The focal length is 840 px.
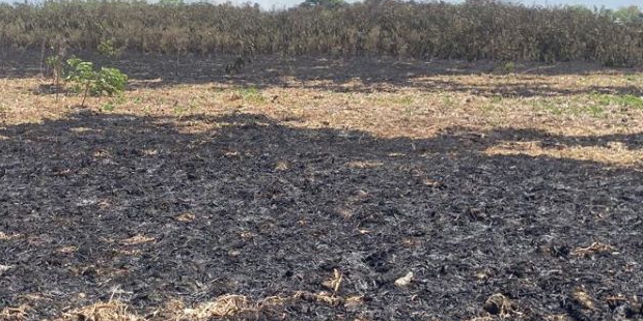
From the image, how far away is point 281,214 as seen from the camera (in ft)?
21.0

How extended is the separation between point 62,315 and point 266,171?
3.90m

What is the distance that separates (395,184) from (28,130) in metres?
5.22

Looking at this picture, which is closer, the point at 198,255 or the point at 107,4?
the point at 198,255

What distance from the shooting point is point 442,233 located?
5.89 meters

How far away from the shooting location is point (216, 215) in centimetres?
635

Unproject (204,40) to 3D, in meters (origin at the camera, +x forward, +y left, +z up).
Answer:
(24.52, 3.43, 3.51)

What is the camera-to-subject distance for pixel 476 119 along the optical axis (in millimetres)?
12130

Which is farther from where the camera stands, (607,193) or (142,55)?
(142,55)

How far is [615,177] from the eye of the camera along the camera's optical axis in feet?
26.0

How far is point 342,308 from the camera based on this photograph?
447cm

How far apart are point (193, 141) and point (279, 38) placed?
15.5 m

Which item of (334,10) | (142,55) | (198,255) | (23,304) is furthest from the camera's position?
(334,10)

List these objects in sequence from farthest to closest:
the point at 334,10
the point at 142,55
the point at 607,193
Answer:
the point at 334,10 > the point at 142,55 > the point at 607,193

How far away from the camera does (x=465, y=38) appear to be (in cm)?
2498

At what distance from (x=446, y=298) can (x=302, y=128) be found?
659 centimetres

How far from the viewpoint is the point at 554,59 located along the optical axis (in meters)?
24.6

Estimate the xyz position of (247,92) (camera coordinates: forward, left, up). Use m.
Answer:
(15.17, 1.35, 1.23)

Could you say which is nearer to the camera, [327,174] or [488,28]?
[327,174]

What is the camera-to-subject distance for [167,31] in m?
24.8

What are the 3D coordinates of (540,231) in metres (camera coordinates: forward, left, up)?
(5.97, -1.52, -0.50)

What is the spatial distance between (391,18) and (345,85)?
10.4 metres

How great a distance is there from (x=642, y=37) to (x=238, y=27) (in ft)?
38.9
